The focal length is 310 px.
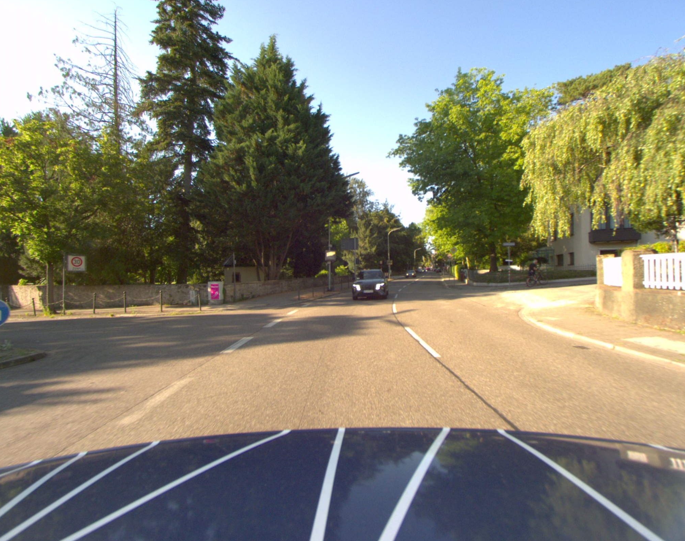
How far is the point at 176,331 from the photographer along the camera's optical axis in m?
9.89

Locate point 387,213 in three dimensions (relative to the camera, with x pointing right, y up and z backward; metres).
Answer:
(10.55, 13.51, -73.09)

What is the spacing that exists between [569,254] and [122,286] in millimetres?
33603

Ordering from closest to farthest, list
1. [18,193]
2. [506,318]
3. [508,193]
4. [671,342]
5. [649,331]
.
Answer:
[671,342] → [649,331] → [506,318] → [18,193] → [508,193]

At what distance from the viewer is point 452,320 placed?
1025 cm

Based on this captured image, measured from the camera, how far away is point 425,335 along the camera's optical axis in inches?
314

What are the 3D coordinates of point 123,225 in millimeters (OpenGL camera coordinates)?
(-13325, 2735, -18816)

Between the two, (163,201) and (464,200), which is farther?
(464,200)

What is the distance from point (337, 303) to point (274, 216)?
8.57 meters

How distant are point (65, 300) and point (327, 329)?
20661 mm

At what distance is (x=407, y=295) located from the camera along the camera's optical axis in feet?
67.9

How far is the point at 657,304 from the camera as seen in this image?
705 cm

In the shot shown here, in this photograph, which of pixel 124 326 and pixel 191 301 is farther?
pixel 191 301

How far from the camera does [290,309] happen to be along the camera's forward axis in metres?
14.7

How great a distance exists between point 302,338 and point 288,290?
16011mm

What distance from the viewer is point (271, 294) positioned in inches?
836

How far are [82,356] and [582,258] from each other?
29565mm

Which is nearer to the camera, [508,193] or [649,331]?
[649,331]

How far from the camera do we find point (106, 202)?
15.2m

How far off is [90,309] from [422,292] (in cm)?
2205

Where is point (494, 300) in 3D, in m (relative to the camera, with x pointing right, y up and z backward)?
(7.63, -1.53, -15.51)

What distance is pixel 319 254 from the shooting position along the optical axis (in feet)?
106

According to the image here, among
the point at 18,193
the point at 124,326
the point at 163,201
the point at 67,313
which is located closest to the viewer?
the point at 124,326
